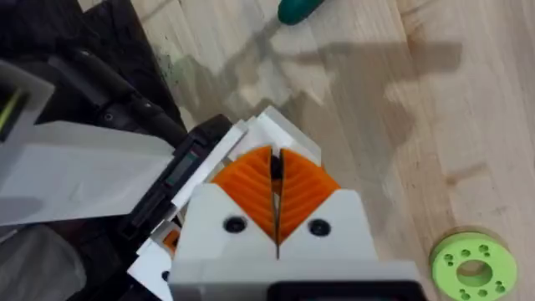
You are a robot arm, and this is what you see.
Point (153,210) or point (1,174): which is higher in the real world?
point (1,174)

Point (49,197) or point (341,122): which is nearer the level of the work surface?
point (341,122)

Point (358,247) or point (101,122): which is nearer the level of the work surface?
point (101,122)

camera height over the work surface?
36.7 cm

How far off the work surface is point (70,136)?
24.3 cm

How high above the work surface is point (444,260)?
1.6 cm

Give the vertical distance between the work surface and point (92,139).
23.3 cm

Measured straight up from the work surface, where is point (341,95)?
0.0 cm

